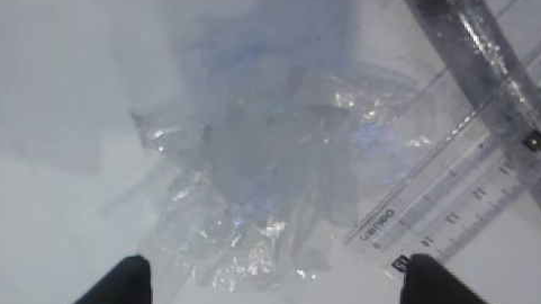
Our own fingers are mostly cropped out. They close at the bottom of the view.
Q: From the wrist camera view, how far is the ruler from the fingertips in cm? No need to be exact. Leave out the unit.
A: 8
